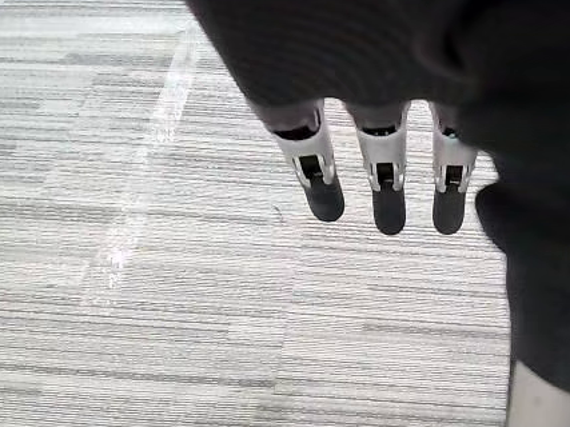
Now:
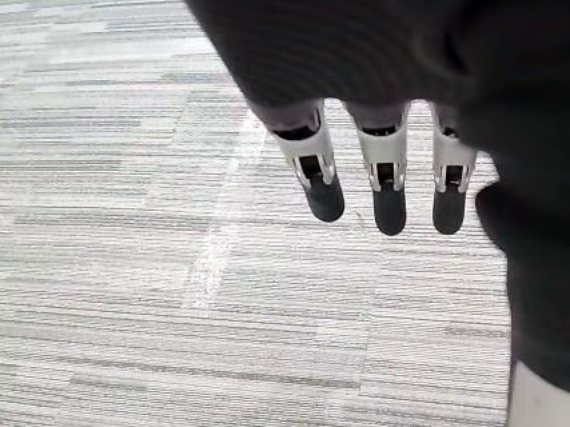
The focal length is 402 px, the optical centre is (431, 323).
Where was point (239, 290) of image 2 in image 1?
[145, 286]
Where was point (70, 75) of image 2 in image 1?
out of view
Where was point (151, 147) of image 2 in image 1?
[50, 132]
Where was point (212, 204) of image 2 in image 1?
[117, 195]
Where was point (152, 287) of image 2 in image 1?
[48, 283]
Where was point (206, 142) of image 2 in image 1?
[112, 128]
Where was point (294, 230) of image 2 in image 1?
[207, 223]
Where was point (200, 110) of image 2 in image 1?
[107, 93]
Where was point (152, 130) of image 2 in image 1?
[53, 113]
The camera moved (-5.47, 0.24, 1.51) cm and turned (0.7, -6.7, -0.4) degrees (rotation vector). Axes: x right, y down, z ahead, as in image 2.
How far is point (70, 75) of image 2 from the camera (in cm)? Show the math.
Same point in image 1: out of view, so can't triangulate
Depth by eye ≈ 96.0 cm
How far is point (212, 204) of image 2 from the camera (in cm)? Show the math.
Same point in image 1: (117, 195)
Lens distortion: small
With the camera's turn undone = (117, 195) rotated by (-0.7, 6.7, 0.4) degrees = (188, 208)
Parallax in x = 188 − 212 = -24 px
Pixels from centre = 188 − 431 = -243 px
Depth = (focal length × move right − pixels from centre × move ahead) / parallax = (402 × (-5.47) − (-243) × 1.51) / (-24) = (-2198.94 − (-366.93)) / (-24) = -1832.01 / (-24) = 76.3 cm
